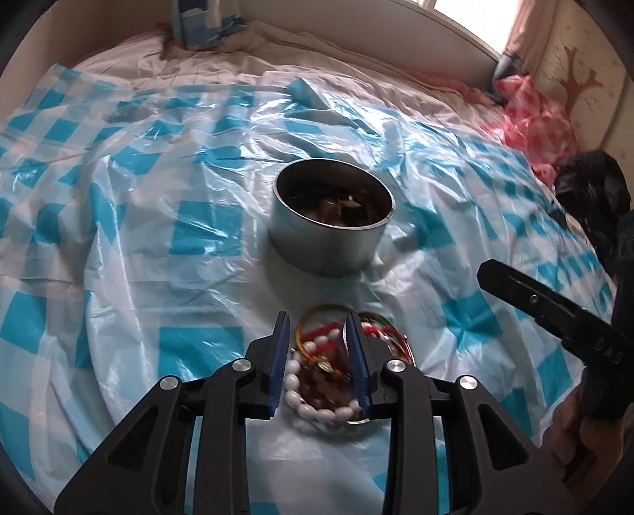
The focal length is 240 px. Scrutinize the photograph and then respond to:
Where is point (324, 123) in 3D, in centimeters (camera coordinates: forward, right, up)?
(37.9, 1.7, 23.4)

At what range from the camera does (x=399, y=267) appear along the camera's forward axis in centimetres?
20.9

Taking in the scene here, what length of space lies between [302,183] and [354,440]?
207 millimetres

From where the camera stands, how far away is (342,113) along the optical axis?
0.40 metres

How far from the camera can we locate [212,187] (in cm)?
20.6

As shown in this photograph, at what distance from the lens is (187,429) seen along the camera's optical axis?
56 mm

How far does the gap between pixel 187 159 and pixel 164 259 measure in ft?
0.43

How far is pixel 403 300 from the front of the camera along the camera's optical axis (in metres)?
0.19

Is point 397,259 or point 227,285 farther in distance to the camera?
point 397,259

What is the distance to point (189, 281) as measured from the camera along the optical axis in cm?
15.2

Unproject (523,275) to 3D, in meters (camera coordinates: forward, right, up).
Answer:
(0.101, 0.119, -0.010)

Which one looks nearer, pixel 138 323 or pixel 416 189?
pixel 138 323

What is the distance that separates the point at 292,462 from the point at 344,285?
0.13m

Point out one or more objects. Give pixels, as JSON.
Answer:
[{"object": "metal tin", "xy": [332, 221]}]

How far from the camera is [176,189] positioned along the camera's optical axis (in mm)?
194

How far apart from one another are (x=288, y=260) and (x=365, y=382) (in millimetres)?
129

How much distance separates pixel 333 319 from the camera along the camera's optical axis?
0.558 ft

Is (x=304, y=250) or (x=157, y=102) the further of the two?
(x=157, y=102)
